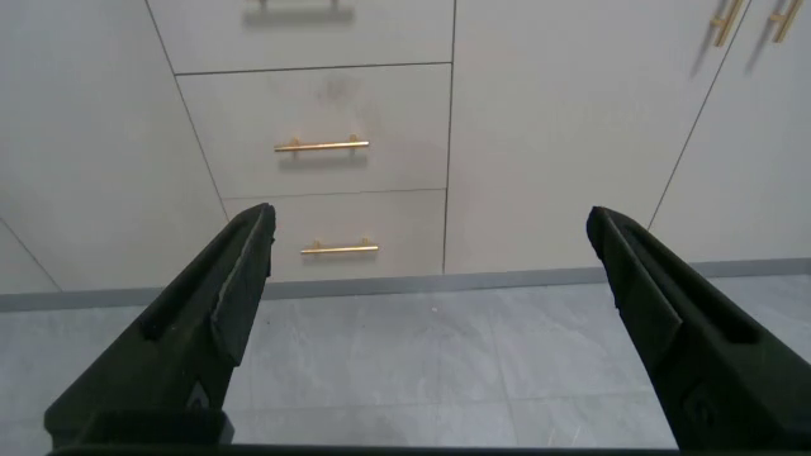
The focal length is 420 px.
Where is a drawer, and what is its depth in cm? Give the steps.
Pixel: (382, 103)
Edges: (199, 137), (447, 125)
Apparent size = √((447 − 199)² + (137 − 125)²) = 248 px
Physical size ≈ 42.2 cm
Depth = focal length × physical size / apparent size = 420 × 42.2 / 248 = 71.5 cm
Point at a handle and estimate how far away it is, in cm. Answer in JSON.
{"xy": [352, 145], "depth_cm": 71.7}
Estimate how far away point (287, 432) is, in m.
0.76
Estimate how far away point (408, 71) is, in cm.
65.2
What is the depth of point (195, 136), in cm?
69.3
